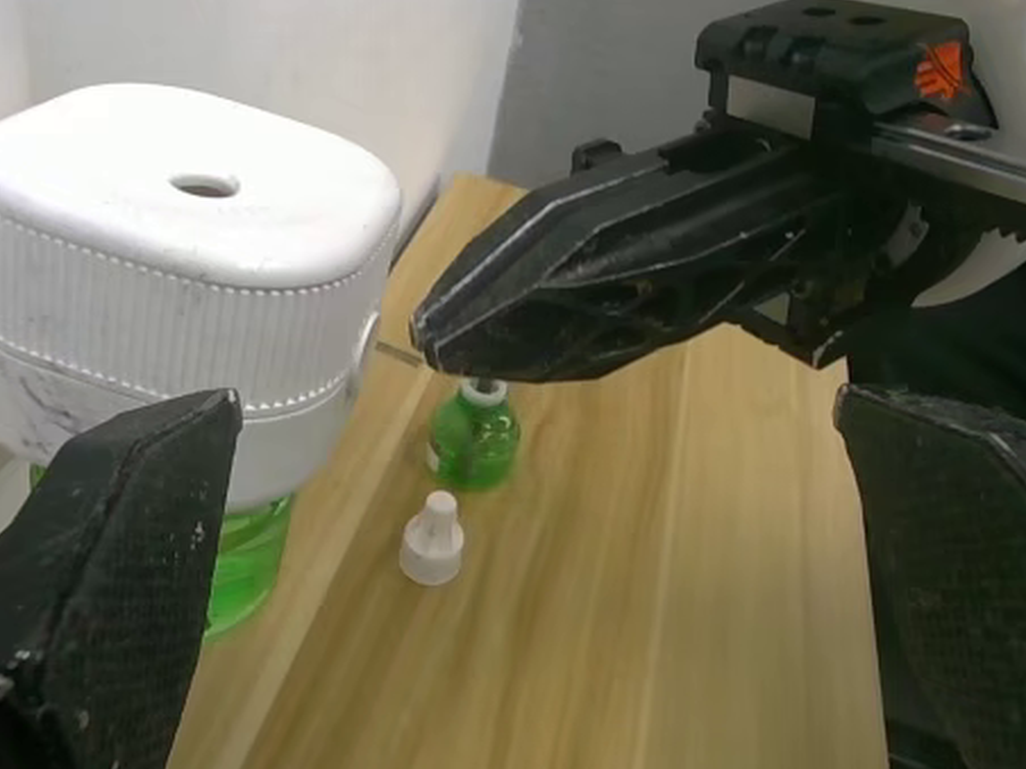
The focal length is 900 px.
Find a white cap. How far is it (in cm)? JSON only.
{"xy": [434, 534], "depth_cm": 34.9}
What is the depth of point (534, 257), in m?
0.127
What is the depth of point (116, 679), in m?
0.068
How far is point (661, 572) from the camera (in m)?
0.375
